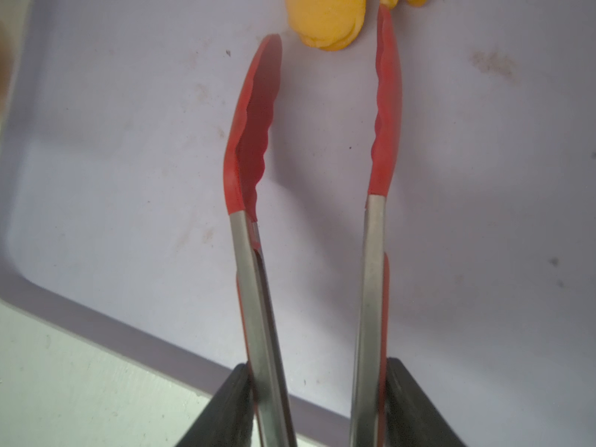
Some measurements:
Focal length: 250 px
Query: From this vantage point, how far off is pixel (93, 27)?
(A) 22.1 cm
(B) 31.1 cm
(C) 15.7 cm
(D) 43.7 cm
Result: C
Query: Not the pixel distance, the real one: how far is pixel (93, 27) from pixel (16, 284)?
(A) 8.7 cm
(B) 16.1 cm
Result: B
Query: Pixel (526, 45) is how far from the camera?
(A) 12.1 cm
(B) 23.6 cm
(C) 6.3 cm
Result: A
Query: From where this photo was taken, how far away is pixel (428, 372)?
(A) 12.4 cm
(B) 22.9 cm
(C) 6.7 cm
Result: A
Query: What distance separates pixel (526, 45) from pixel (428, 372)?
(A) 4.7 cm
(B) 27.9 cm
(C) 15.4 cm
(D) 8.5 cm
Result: C
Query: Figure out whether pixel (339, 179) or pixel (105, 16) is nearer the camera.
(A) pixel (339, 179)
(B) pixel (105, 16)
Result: A
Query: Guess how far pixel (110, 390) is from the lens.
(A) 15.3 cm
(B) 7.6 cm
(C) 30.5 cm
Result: A
